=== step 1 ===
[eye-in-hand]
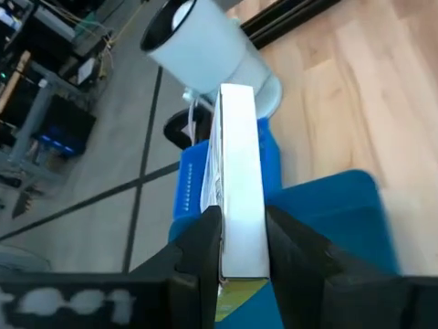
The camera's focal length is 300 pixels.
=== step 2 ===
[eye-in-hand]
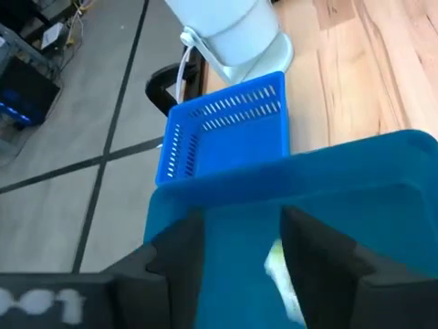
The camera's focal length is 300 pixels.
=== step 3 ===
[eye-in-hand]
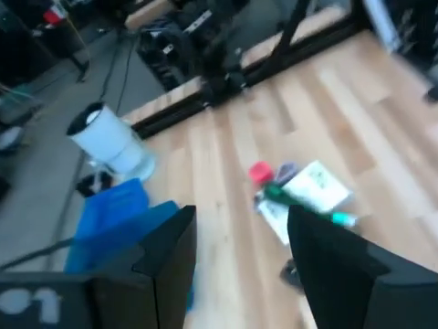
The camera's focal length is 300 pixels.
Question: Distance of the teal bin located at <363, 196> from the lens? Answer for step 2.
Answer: 0.27 meters

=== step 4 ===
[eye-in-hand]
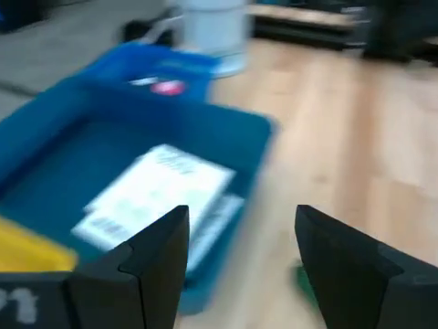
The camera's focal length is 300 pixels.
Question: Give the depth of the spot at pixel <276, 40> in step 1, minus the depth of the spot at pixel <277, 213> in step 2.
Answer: 0.22 meters

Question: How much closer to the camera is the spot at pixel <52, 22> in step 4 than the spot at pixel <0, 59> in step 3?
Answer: 1.74 meters

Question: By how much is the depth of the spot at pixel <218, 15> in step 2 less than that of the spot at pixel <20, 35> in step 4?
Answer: 2.27 meters

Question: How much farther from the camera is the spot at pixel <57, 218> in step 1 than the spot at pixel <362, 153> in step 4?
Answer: 2.46 meters

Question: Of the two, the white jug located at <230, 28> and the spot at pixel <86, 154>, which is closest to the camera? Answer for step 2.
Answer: the white jug located at <230, 28>

